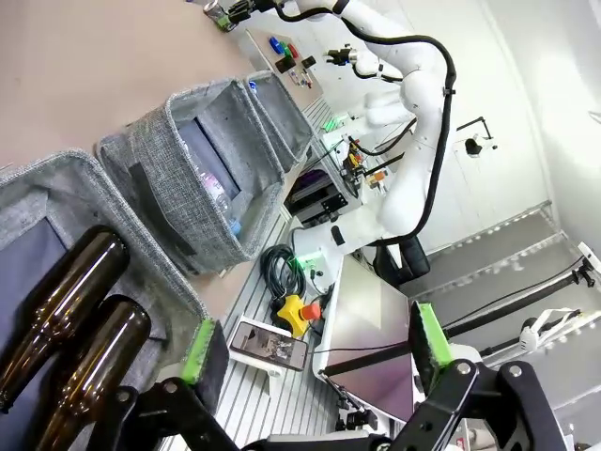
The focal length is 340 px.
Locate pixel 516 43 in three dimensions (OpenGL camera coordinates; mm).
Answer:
(1869, 1617, -2194)

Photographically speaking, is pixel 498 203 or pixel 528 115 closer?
pixel 528 115

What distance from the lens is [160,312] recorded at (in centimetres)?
34.0

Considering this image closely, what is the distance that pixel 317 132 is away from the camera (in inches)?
80.51

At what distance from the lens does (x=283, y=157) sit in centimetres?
70.6

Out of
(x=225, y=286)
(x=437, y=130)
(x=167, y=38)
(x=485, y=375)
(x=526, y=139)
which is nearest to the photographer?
(x=485, y=375)

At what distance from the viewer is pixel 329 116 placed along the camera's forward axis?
258.5cm

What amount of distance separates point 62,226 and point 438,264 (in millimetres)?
3695

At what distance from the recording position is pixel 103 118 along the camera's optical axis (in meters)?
0.386

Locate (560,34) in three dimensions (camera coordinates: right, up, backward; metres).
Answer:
(1.772, 1.342, -1.533)

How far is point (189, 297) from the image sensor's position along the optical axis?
1.062ft

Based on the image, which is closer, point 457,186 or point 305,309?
point 305,309

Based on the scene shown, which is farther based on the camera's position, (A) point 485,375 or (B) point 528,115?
(B) point 528,115

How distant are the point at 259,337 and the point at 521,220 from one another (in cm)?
367.5

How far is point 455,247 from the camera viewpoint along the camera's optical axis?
3550 millimetres

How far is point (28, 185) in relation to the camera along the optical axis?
244 mm

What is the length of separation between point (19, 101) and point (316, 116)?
2.041m

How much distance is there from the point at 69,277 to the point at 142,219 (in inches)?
6.15

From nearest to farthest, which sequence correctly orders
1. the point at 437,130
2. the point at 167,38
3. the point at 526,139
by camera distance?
the point at 167,38
the point at 437,130
the point at 526,139

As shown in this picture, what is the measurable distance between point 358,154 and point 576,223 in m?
2.423

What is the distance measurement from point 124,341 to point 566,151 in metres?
3.306

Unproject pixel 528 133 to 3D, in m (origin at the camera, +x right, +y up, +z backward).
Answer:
(2.277, 0.970, -2.776)

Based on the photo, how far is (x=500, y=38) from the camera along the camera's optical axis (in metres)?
2.398
